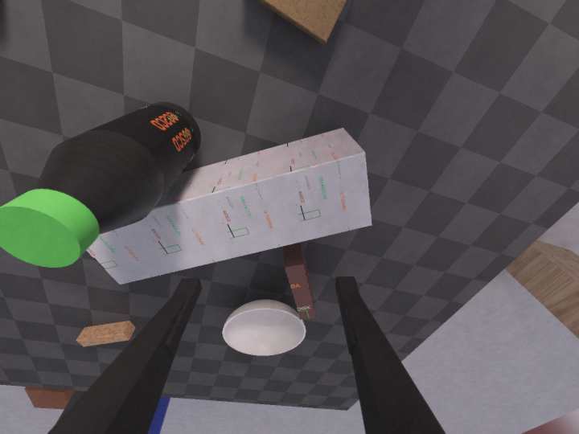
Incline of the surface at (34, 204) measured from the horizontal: 89°
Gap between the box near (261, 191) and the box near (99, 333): 166 mm
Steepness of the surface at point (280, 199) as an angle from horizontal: 0°
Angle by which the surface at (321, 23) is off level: 0°
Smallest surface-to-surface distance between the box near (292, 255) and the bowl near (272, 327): 14 mm
